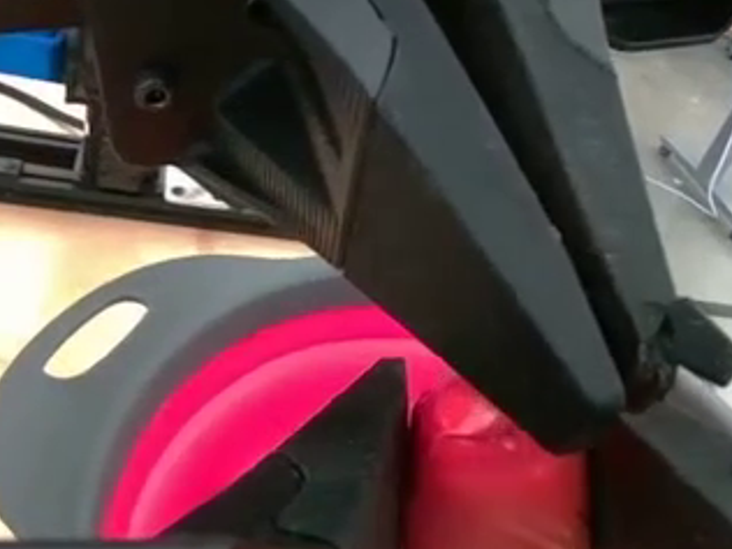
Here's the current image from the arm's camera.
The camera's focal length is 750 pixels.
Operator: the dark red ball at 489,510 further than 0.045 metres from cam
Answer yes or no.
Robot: yes
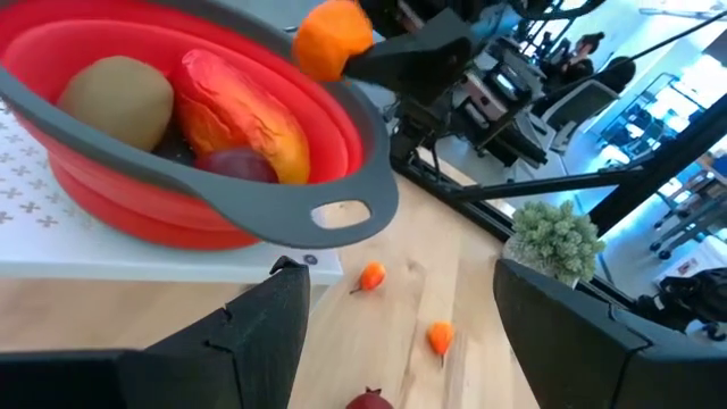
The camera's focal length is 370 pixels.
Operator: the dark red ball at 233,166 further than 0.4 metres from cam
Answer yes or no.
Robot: no
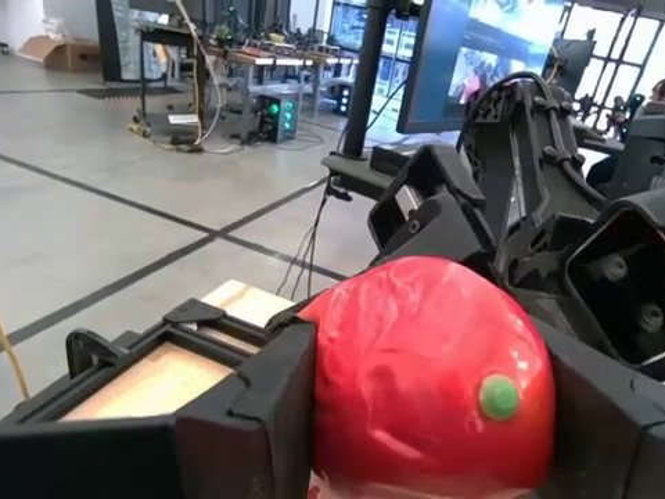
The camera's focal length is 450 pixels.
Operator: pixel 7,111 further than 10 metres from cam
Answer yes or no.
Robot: no
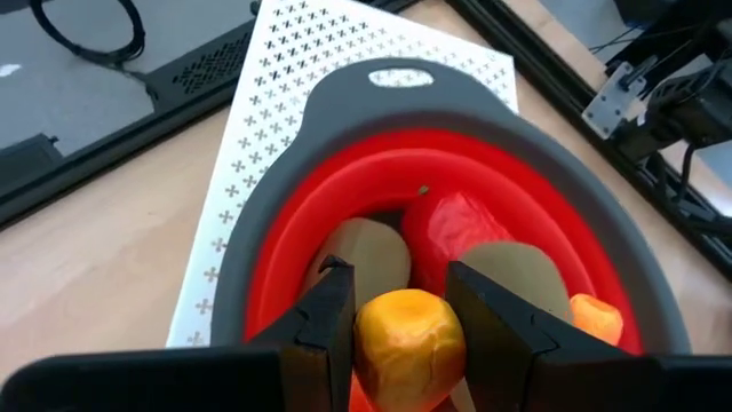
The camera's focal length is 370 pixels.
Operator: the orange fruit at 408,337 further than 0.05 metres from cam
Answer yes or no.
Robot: yes
